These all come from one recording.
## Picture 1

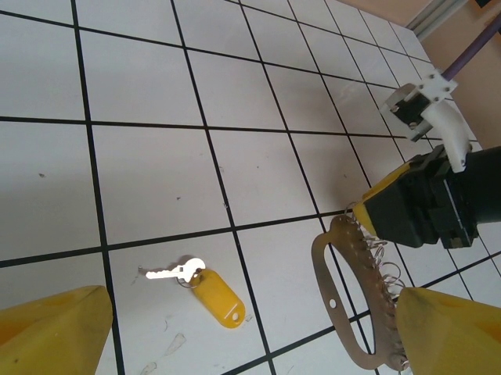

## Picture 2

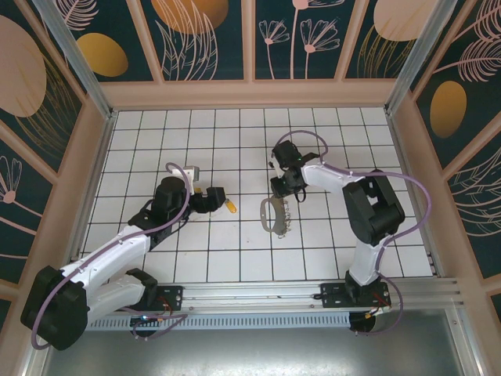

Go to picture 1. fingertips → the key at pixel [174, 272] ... 14 cm
